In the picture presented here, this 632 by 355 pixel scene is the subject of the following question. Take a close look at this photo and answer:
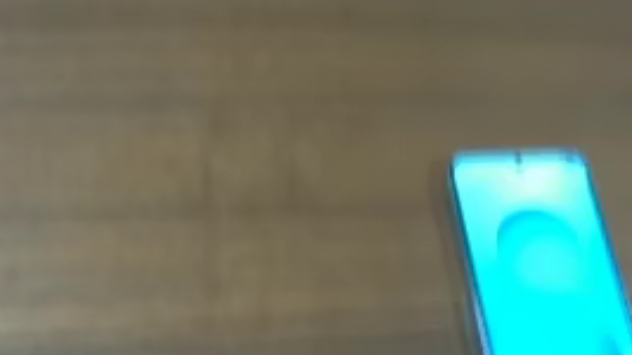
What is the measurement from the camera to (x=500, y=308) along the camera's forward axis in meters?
0.316

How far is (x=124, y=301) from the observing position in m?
0.296

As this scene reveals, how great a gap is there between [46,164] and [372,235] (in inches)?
5.41

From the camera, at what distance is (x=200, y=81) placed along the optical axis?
1.159ft

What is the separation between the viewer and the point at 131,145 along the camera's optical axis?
331 mm

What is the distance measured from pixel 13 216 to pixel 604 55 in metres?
0.303

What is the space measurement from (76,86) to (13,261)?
0.084 meters

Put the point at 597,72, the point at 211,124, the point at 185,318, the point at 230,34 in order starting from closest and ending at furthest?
the point at 185,318
the point at 211,124
the point at 230,34
the point at 597,72

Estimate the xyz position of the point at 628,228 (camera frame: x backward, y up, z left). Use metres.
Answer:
(-0.358, -0.024, -0.149)

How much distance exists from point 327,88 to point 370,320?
11.5cm

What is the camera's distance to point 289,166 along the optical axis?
1.116ft

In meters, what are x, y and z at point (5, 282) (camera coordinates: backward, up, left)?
(-0.291, -0.040, 0.116)

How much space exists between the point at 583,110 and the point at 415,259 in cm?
13.1

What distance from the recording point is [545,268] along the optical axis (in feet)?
1.080

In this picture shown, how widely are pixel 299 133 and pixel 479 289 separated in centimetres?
10.6

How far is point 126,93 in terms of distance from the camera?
343mm

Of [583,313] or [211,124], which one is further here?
[211,124]

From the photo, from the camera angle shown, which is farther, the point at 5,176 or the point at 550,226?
the point at 550,226

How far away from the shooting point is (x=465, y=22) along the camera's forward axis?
40.3 cm

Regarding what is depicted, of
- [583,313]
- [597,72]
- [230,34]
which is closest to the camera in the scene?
[583,313]

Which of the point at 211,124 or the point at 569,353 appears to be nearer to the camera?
the point at 569,353

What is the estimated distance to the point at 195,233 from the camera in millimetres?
316

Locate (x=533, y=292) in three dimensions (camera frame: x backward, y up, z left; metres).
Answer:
(-0.322, -0.049, -0.094)
